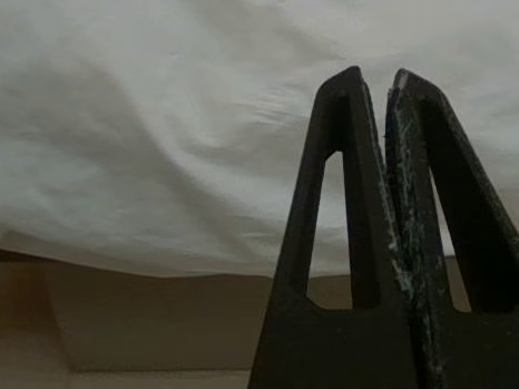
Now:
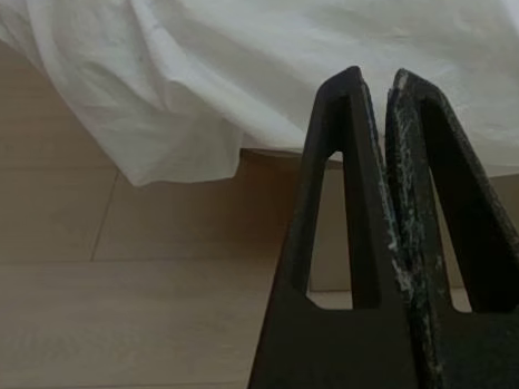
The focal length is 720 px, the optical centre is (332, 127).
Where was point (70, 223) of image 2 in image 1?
out of view
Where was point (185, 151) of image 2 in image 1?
out of view
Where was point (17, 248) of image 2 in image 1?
out of view
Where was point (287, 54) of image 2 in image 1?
out of view
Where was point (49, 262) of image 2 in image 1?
out of view
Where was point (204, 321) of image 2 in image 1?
out of view
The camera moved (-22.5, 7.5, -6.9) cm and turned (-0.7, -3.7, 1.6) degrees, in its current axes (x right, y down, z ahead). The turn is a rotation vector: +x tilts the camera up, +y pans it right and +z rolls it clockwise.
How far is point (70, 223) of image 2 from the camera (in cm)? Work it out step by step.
Same point in image 1: out of view, so can't triangulate
Depth by eye: about 107.5 cm
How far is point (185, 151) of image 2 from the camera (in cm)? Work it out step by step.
Same point in image 1: out of view, so can't triangulate
Depth by eye: about 65.4 cm
